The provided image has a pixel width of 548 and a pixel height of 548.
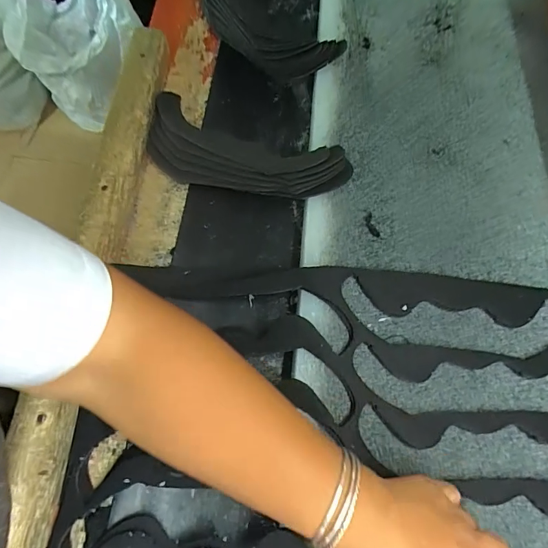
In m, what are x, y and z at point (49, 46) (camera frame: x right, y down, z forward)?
(-0.685, -0.694, 1.224)

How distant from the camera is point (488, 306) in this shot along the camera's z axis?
423 mm

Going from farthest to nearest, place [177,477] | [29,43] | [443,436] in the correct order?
[29,43] > [443,436] > [177,477]

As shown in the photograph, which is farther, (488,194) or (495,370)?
(488,194)

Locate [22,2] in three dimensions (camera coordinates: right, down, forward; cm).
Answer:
(-75.3, -81.1, 120.1)

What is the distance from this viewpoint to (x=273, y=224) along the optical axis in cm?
48.6

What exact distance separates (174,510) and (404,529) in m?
0.206

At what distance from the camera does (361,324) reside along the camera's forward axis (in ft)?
1.321

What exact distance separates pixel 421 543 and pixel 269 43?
1.774 feet

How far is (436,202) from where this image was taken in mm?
474

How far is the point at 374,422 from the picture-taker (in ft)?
1.223

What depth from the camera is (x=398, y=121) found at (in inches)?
20.35

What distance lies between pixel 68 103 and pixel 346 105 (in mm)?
1273

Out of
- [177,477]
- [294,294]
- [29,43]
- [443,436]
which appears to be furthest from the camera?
[29,43]

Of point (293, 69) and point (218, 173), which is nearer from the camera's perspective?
point (218, 173)

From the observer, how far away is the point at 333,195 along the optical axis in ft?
1.540

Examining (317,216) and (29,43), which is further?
(29,43)

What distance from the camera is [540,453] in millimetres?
373

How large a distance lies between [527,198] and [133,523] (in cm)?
54.0

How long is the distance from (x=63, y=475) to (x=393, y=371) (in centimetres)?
31.3

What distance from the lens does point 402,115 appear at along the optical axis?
1.713 ft

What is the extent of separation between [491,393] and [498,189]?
0.246m

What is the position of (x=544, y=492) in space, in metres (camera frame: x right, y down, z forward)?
(0.237, 0.192, 0.352)
